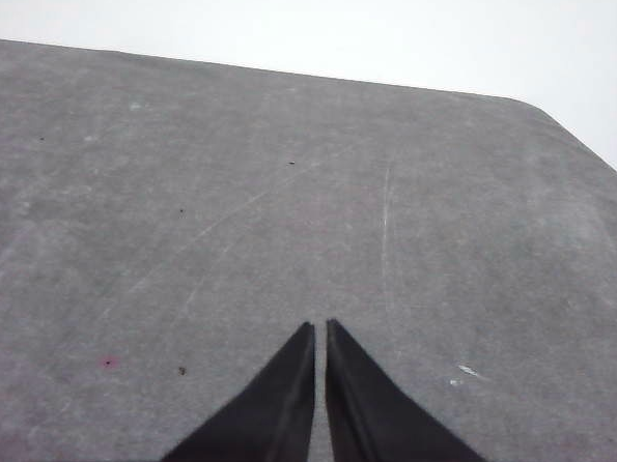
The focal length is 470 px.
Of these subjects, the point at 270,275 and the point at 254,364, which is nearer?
the point at 254,364

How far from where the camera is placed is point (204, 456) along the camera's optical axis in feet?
0.226

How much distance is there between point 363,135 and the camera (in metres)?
0.529

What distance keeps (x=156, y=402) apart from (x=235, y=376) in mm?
40

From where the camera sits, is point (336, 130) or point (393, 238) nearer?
point (393, 238)

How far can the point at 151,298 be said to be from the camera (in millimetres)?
282

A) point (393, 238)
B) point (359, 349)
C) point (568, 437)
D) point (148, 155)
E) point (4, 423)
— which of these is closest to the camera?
point (359, 349)

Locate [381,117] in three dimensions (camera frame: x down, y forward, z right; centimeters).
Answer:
(-14.3, 58.5, 9.1)

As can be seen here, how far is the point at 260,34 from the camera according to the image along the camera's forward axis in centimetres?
64.8

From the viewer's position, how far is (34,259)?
29.8 centimetres

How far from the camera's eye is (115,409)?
222 mm

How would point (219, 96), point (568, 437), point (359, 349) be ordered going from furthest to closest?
point (219, 96) → point (568, 437) → point (359, 349)

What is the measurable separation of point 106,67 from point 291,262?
435 mm

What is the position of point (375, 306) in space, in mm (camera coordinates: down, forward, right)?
(48, 300, 43)

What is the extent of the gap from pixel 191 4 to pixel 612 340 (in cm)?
60.5

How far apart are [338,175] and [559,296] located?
0.692ft

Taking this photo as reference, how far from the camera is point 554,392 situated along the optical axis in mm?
260

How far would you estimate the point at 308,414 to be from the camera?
0.334 ft

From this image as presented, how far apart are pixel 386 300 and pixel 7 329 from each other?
0.706ft

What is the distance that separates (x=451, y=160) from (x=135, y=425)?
40.3 centimetres

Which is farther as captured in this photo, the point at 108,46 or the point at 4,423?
the point at 108,46

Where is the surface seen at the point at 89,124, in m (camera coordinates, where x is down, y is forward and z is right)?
(-0.103, 0.462, -0.212)

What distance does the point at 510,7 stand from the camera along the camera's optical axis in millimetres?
628
